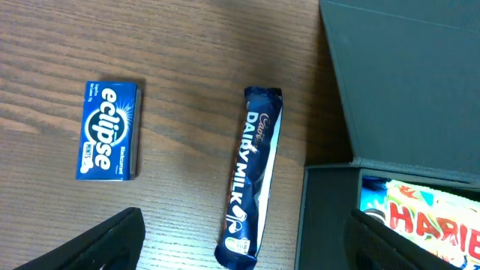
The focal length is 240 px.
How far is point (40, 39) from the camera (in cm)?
20.9
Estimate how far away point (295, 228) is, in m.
0.213
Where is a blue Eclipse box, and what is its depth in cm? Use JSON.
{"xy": [110, 130], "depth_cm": 18.4}
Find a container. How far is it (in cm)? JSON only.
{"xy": [325, 217], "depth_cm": 17.4}
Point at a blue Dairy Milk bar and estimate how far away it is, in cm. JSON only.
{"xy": [253, 176], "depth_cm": 18.9}
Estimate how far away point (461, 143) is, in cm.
16.5
